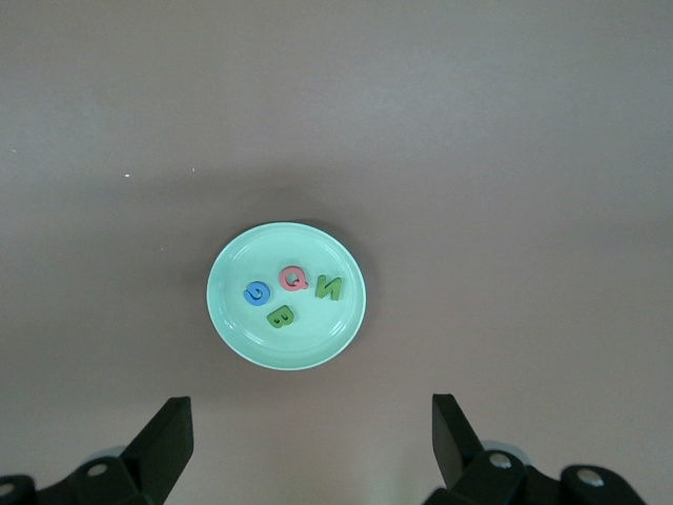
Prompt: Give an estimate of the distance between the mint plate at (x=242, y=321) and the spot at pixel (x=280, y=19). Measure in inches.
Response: 14.4in

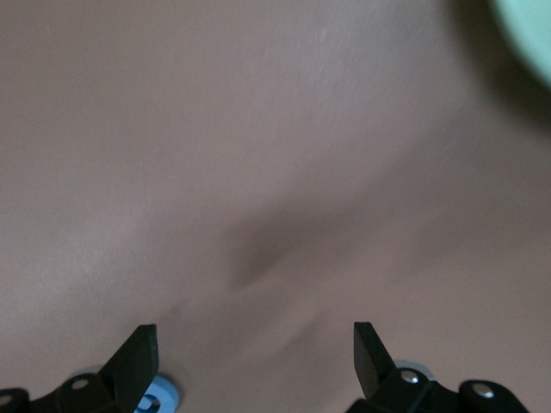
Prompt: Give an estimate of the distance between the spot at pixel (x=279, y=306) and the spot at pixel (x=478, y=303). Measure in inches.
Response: 4.7in

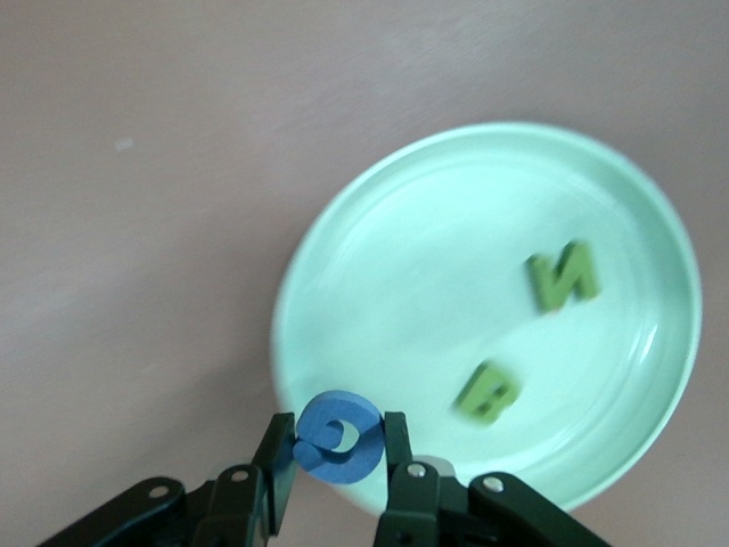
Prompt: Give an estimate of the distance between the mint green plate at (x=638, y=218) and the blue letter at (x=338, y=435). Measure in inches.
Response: 6.5in

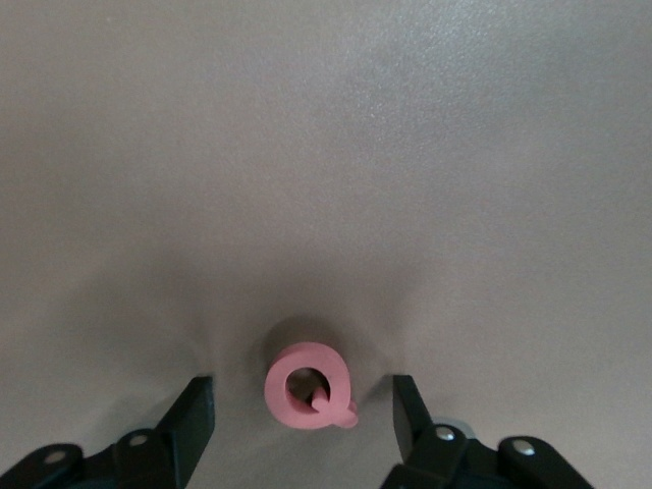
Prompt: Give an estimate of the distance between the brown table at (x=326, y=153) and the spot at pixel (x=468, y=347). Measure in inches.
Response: 3.6in

